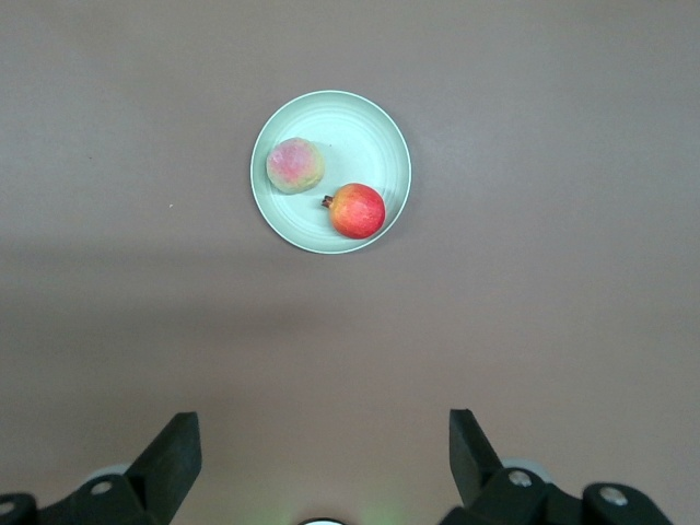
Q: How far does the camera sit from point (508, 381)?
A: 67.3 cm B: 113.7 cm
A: A: 67.3 cm
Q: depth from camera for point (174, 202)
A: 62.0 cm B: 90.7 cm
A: A: 62.0 cm
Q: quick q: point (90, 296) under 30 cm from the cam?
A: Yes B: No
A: B: No
